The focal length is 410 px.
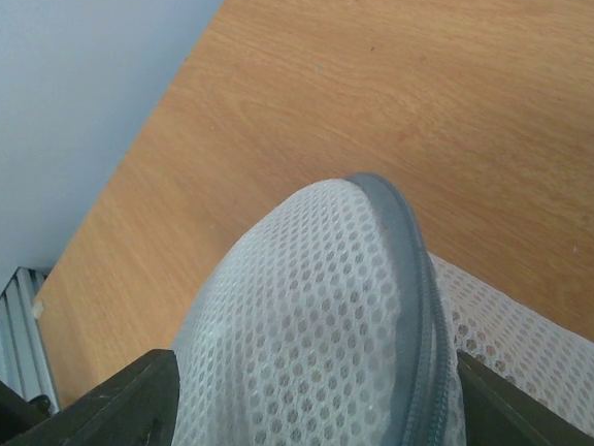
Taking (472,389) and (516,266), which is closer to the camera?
(472,389)

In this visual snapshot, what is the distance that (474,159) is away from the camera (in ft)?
0.72

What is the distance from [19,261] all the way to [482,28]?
0.60 m

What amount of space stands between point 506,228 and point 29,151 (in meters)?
0.52

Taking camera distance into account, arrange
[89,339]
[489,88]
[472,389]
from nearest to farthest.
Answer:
[472,389]
[489,88]
[89,339]

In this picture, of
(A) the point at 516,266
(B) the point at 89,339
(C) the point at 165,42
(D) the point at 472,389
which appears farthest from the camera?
(C) the point at 165,42

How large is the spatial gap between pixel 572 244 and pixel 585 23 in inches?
4.61

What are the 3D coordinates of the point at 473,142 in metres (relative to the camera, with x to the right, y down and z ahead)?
(0.098, -0.044, 0.222)

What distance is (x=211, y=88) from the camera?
1.318 ft

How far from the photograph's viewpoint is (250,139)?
34.1 cm

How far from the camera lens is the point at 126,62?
48.7cm

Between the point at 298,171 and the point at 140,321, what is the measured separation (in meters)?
0.20

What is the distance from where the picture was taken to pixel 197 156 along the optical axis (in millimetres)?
380

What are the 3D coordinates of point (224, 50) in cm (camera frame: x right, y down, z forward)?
(-7.3, -17.3, 40.8)

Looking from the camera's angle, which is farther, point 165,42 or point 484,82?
point 165,42

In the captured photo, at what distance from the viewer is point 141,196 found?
0.42 meters

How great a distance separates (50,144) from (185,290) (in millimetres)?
303

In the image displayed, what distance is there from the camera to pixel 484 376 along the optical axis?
0.248 ft

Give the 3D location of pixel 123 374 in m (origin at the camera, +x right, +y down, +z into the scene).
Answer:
(-0.033, 0.029, 0.077)

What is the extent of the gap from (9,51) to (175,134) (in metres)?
0.20

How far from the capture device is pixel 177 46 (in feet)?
1.67

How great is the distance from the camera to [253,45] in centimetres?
38.0
